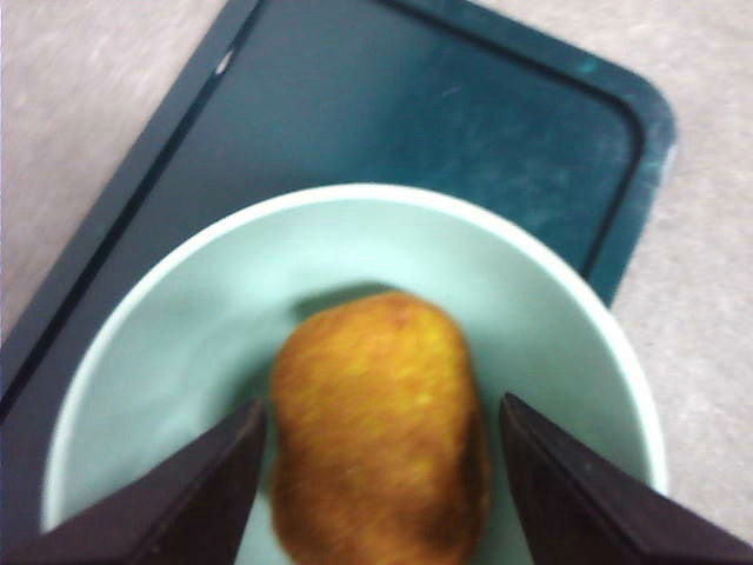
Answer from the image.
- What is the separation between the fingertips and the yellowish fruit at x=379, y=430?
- 0.5 cm, roughly.
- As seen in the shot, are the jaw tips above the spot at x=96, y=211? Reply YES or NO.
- NO.
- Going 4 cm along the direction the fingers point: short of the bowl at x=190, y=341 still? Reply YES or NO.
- NO
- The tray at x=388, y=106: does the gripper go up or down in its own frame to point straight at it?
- Move the gripper up.
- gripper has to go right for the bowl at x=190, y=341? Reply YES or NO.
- NO
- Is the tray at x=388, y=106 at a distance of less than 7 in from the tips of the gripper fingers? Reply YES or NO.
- YES
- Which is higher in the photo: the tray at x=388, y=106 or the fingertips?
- In the photo, the tray at x=388, y=106 appears higher than the fingertips.
